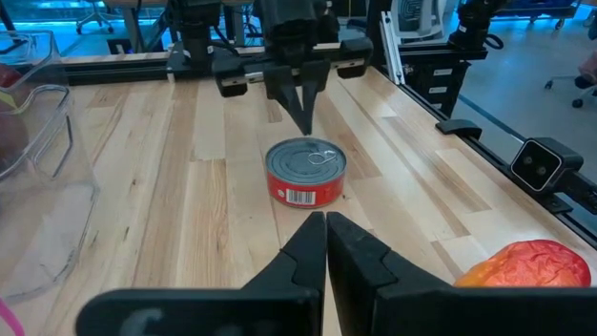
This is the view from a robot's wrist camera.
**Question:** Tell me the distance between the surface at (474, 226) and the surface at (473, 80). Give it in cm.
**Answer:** 295.8 cm

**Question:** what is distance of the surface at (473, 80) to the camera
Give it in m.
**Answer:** 2.758 m

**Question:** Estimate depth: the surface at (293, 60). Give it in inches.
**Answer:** 13.5 in

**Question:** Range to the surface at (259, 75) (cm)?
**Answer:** 35.6 cm

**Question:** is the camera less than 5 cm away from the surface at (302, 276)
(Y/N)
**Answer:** N

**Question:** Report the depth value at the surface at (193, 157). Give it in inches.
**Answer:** 15.2 in

